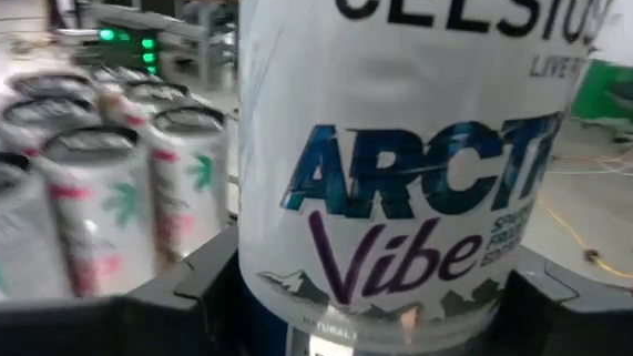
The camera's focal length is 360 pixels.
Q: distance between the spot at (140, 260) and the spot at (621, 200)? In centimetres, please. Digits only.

336.2

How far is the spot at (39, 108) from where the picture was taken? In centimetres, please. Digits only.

26.5

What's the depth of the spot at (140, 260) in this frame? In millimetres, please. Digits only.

257

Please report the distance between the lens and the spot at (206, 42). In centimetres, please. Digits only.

331.2

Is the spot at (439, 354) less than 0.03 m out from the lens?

no

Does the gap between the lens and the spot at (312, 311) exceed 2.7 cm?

yes

